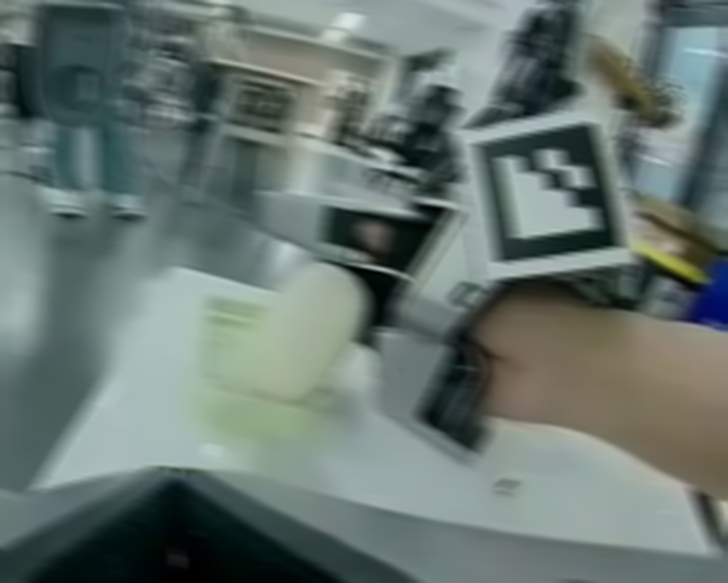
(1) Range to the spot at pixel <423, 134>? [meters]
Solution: approximately 4.338 metres
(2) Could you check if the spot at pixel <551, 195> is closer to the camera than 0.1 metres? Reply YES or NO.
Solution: NO
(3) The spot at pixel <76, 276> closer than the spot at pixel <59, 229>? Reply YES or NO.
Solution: YES
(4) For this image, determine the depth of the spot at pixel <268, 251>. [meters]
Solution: approximately 1.818 metres
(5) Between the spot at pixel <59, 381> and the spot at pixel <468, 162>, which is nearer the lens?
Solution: the spot at pixel <468, 162>
